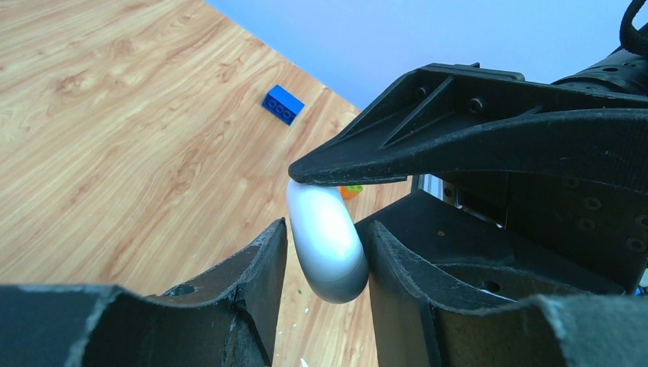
I want to know how far pixel <297, 29> is from the camera. I need it in centimetres. Round it. 73
What's the z-distance of pixel <442, 280> from the camera? I need it in centimetres. Round it. 8
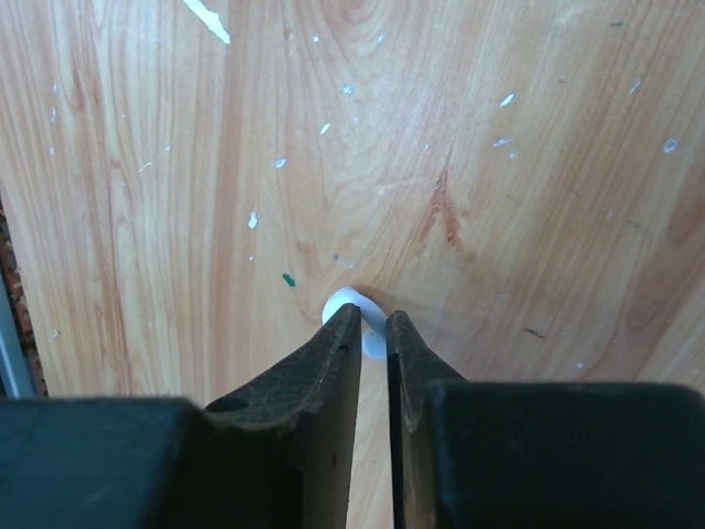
I want to know how far pixel <176, 370> is from the camera. I need it in centimetres. Round it. 24
What's the z-distance of pixel <151, 83> from the camera? I need it in centimetres. Round it. 17
